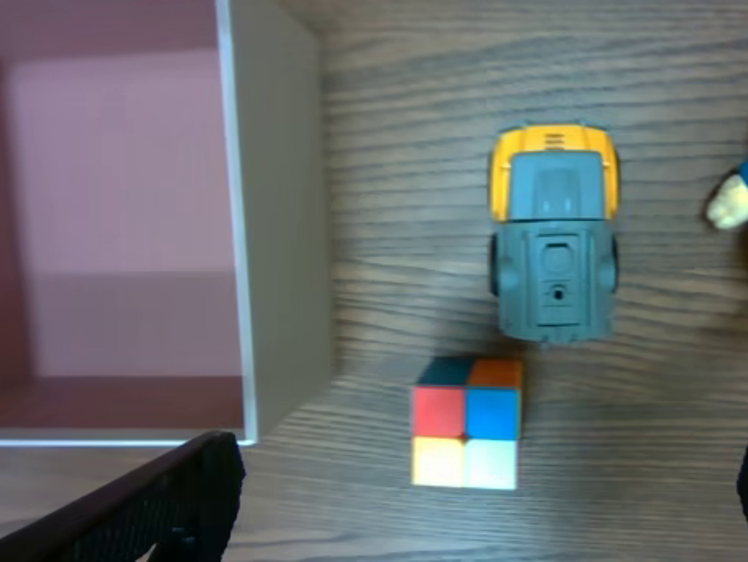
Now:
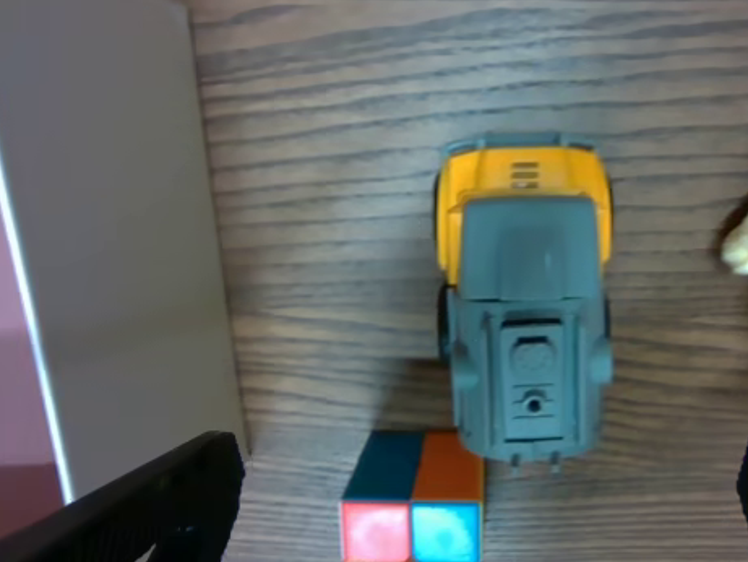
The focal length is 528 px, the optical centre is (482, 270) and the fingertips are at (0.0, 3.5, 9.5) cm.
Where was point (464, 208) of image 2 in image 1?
[512, 160]
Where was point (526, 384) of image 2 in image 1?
[552, 279]
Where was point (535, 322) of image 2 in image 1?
[559, 234]
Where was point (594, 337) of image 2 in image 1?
[602, 252]
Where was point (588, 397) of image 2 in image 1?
[597, 293]
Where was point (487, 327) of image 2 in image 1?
[526, 239]
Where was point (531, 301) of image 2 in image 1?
[556, 220]
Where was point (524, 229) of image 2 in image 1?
[553, 171]
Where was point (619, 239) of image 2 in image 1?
[627, 203]
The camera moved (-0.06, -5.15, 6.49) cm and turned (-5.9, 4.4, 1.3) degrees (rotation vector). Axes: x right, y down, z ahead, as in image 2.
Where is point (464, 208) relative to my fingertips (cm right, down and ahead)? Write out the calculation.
In image 1: (512, 160)
Lens distortion: small
With the camera's turn undone = (512, 160) rotated by (5.9, -4.4, -1.3) degrees = (468, 102)
Shift in y = 102 - 208 = -106 px
Pixels from centre = 102 - 270 = -168 px
Depth = (focal length · move down - pixels from centre · move ahead) / shift = (528 · (-5.15) - (-168) · 6.49) / (-106) = (-2719.2 - (-1090.32)) / (-106) = -1628.88 / (-106) = 15.4 cm
Right of the camera = (x - centre x) · depth / focal length = (464 - 482) · 15.4 / 528 = -0.5 cm
Down from the camera = (y - centre y) · depth / focal length = (208 - 270) · 15.4 / 528 = -1.8 cm
Offset = (right, down, depth) - fingertips = (-0.5, -1.8, 15.4) - (0.0, 3.5, 9.5) = (-0.5, -5.3, 5.9) cm
Between the fingers? no
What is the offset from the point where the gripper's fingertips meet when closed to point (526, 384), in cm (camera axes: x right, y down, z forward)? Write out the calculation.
In image 1: (552, 279)
Lens distortion: small
With the camera's turn undone = (552, 279) rotated by (5.9, -4.4, -1.3) degrees = (511, 223)
Shift in y = 223 - 384 = -161 px
Pixels from centre = 223 - 270 = -47 px
Depth = (focal length · move down - pixels from centre · move ahead) / shift = (528 · (-5.15) - (-47) · 6.49) / (-161) = (-2719.2 - (-305.03)) / (-161) = -2414.17 / (-161) = 15.0 cm
Right of the camera = (x - centre x) · depth / focal length = (526 - 482) · 15.0 / 528 = 1.2 cm
Down from the camera = (y - centre y) · depth / focal length = (384 - 270) · 15.0 / 528 = 3.2 cm
Offset = (right, down, depth) - fingertips = (1.2, 3.2, 15.0) - (0.0, 3.5, 9.5) = (1.2, -0.3, 5.5) cm
Between the fingers? no
